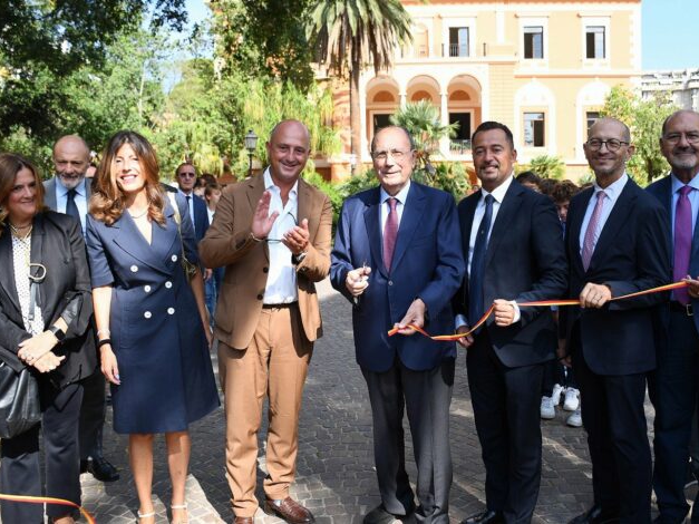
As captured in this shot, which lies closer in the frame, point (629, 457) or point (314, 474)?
point (629, 457)

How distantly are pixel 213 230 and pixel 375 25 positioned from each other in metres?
27.5

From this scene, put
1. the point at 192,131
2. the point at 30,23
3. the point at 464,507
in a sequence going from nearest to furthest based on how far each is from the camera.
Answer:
the point at 464,507
the point at 30,23
the point at 192,131

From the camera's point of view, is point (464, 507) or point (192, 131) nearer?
point (464, 507)

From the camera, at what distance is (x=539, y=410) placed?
3852 mm

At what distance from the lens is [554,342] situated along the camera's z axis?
391 centimetres

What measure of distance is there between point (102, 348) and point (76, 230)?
77 cm

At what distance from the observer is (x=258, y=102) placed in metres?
30.1

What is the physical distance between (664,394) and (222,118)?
99.8ft

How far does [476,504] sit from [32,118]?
12.4m

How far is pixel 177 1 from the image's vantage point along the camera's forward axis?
1020 cm

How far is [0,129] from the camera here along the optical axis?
13190mm

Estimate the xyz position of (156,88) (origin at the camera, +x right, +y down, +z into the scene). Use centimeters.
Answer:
(-1118, -1007, 3758)

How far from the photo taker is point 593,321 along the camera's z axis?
3749mm

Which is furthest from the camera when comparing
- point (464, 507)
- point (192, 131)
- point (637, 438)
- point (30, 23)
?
point (192, 131)

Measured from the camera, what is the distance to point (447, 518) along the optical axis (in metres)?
3.94

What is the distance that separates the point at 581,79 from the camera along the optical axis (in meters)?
42.6

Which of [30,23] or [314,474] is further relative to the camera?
[30,23]

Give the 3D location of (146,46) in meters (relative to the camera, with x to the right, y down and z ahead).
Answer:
(-11.28, -12.01, 36.05)

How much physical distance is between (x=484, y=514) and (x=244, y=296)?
2.09 metres

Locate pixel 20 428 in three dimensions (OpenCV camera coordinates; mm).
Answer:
(-1852, 940, 3683)

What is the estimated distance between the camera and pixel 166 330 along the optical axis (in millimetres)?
3980

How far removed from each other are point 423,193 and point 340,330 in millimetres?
7057
